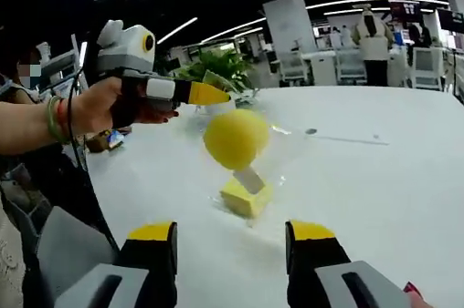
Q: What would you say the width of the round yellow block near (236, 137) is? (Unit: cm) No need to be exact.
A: 7 cm
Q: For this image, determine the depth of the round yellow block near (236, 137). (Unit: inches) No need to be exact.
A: 9 in
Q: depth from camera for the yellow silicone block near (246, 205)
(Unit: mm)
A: 337 mm
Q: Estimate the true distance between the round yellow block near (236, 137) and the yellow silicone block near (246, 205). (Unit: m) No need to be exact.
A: 0.17 m
